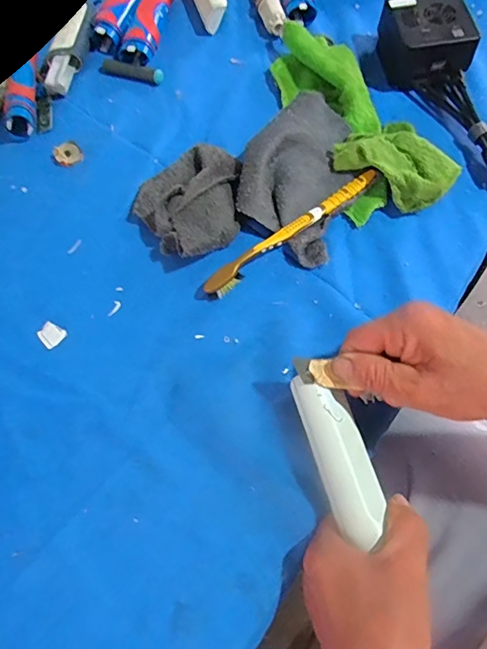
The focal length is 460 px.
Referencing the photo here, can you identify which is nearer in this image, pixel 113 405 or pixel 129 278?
pixel 113 405

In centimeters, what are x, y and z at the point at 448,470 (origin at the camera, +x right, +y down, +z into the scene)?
(18.1, 12.8, 40.9)

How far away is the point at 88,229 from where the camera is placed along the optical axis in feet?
1.392

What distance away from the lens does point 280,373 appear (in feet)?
1.177

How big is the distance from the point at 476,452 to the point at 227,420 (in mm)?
234

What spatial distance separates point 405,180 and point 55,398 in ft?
1.105

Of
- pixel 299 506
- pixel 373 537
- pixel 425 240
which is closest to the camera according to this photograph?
pixel 373 537

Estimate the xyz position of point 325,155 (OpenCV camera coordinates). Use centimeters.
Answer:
(7.5, -15.5, 42.7)

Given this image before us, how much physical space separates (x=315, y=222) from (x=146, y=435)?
22.6 cm

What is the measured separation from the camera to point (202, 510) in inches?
12.98

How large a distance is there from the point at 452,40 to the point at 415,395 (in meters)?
0.349

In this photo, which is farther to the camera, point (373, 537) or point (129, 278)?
point (129, 278)

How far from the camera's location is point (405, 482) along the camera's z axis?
411 mm

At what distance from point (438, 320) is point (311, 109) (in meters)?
0.251

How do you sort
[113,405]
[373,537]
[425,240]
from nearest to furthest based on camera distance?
[373,537]
[113,405]
[425,240]

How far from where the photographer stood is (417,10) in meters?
0.444

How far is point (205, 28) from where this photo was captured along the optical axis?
1.688ft

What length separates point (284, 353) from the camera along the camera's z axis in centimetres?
36.7

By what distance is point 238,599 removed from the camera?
0.308m

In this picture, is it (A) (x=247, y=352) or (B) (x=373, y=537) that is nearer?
(B) (x=373, y=537)

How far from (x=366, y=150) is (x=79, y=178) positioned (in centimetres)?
26.9

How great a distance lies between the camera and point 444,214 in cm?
40.7

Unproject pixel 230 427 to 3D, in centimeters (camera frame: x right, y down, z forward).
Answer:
(-0.9, 7.6, 34.2)
